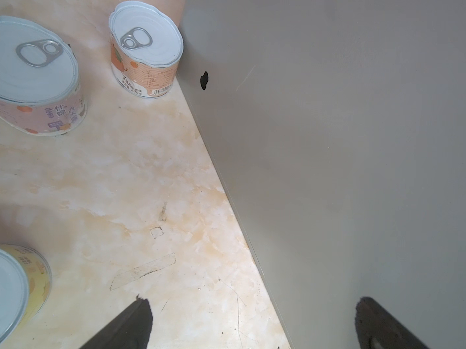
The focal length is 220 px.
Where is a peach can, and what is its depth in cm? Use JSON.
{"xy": [145, 51], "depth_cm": 23.9}
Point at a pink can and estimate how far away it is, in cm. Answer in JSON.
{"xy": [22, 74], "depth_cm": 18.1}
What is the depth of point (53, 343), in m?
0.200
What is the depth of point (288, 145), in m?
0.192
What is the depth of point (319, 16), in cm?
13.7
